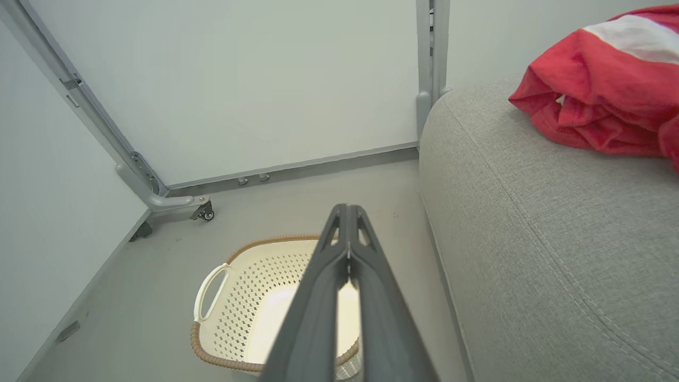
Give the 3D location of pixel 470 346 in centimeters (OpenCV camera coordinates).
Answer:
(15.9, 18.9, 30.8)

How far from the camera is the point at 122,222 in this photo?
73.0cm

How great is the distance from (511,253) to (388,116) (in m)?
0.601

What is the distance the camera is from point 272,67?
68.1cm

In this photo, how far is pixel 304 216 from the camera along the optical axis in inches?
29.95

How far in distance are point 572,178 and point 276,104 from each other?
0.691 meters

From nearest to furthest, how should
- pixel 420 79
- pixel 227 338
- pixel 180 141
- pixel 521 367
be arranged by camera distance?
pixel 521 367 < pixel 227 338 < pixel 420 79 < pixel 180 141

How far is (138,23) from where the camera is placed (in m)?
0.611

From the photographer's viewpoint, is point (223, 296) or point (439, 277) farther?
point (439, 277)

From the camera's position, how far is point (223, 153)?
84.6cm

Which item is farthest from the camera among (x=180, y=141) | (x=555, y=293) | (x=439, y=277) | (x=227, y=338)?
(x=180, y=141)

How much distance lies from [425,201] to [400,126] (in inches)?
13.56

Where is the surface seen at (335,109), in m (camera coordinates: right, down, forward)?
(-0.011, -0.234, 0.755)

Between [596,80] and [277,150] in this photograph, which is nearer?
[596,80]

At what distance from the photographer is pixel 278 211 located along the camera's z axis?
31.72 inches

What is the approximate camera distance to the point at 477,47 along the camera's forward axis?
2.125 feet

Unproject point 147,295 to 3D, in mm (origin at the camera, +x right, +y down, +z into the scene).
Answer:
(-503, 277, 660)

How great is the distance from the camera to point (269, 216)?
794 mm

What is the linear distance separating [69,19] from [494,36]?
1061 millimetres

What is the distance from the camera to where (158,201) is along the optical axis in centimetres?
81.1

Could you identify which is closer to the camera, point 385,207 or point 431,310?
point 431,310

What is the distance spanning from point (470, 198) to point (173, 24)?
76.5 centimetres

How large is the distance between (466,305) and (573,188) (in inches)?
7.10
